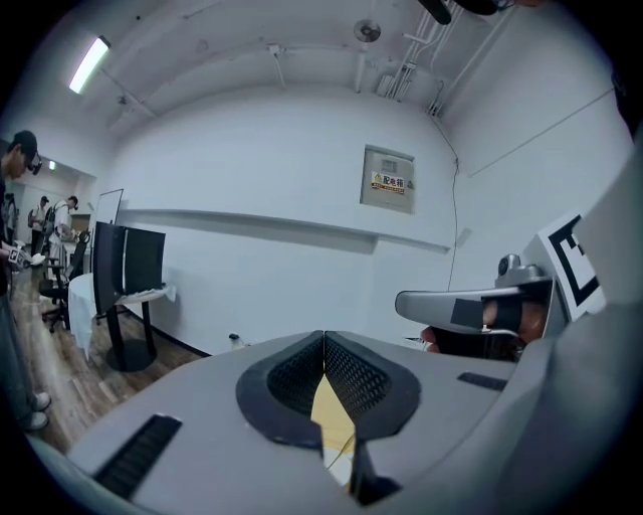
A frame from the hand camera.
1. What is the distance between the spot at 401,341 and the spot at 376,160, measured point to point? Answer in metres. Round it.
Estimated: 1.54 metres.
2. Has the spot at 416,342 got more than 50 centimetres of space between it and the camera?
Yes.
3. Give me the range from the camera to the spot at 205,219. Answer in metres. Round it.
About 1.23 metres.
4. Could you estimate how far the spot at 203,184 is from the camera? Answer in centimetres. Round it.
109 centimetres from the camera.
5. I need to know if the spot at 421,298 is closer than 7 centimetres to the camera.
No.
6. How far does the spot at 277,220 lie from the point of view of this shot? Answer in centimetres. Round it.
Maybe 118 centimetres.
